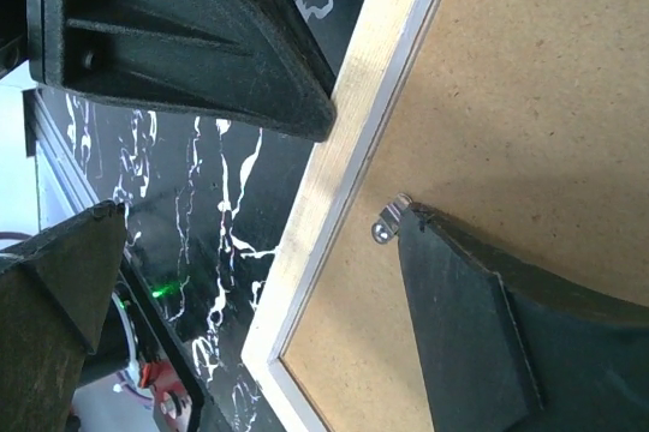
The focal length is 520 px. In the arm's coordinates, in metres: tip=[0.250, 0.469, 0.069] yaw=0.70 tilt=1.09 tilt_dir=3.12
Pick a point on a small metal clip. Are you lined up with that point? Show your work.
Small metal clip: pixel (387, 225)
Where the gripper would land, going straight down: (338, 192)
Error right in the image ≈ 0.016 m
Error up in the image ≈ -0.008 m
Image right, in the arm's axes = (cos(yaw), sin(yaw)) = (cos(0.70), sin(0.70)) = (0.765, 0.644)
Image up, in the arm's axes = (-sin(yaw), cos(yaw)) = (-0.644, 0.765)
Move = error right × image right + error up × image up = 0.016 × (0.765, 0.644) + (-0.008) × (-0.644, 0.765) = (0.017, 0.004) m
Target = tip + move = (0.250, 0.469) + (0.017, 0.004) = (0.267, 0.473) m
Length of the move = √(0.017² + 0.004²) = 0.017 m
Lined up (within 0.02 m)? 0.017 < 0.02, so yes
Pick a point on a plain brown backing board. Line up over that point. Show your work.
Plain brown backing board: pixel (589, 129)
Where the gripper would land, going straight down: (338, 192)
Error right in the image ≈ 0.069 m
Error up in the image ≈ 0.031 m
Image right, in the arm's axes = (cos(yaw), sin(yaw)) = (cos(0.70), sin(0.70)) = (0.765, 0.644)
Image up, in the arm's axes = (-sin(yaw), cos(yaw)) = (-0.644, 0.765)
Move = error right × image right + error up × image up = 0.069 × (0.765, 0.644) + 0.031 × (-0.644, 0.765) = (0.033, 0.068) m
Target = tip + move = (0.250, 0.469) + (0.033, 0.068) = (0.283, 0.537) m
Length of the move = √(0.033² + 0.068²) = 0.076 m
Lined up already (within 0.02 m)? 0.076 ≥ 0.02, so no
